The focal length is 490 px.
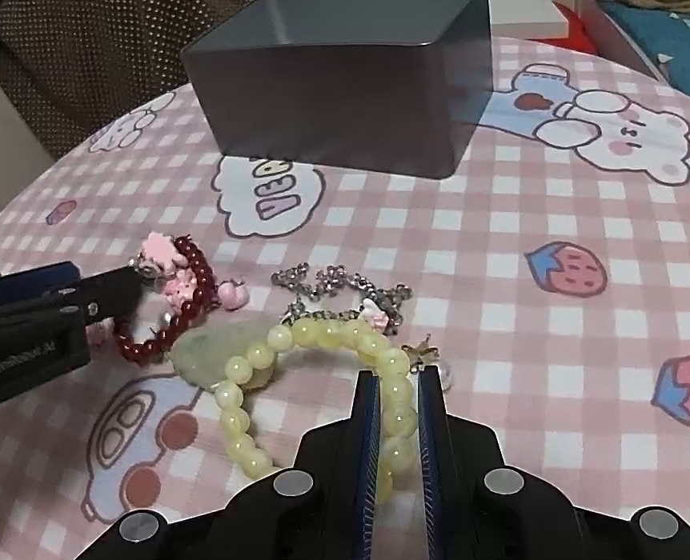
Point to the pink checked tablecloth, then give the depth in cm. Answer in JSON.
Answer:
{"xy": [643, 298], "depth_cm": 16.0}

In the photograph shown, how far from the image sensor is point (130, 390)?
18.7 centimetres

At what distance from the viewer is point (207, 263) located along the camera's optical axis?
0.214 meters

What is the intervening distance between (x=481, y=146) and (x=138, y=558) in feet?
0.750

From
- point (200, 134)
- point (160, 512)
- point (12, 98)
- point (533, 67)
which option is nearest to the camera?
point (160, 512)

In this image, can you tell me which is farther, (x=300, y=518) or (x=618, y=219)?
(x=618, y=219)

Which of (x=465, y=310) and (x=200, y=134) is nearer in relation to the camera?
(x=465, y=310)

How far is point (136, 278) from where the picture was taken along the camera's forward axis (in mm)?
213

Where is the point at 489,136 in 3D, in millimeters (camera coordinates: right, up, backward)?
(73, 74, -240)

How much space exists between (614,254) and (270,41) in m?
0.177

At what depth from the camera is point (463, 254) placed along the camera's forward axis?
19.4 centimetres

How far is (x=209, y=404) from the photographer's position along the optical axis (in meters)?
0.175

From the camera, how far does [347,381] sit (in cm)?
16.9

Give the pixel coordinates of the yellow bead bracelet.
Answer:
(314, 370)

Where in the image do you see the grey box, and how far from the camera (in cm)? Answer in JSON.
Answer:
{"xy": [347, 89], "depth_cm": 20.8}

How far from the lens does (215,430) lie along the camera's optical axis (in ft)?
0.548

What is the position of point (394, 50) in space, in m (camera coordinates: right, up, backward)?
(0.018, 0.092, -0.183)

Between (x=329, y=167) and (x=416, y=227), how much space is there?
0.068m

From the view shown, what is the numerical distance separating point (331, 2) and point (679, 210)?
20.6cm

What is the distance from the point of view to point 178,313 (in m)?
0.198
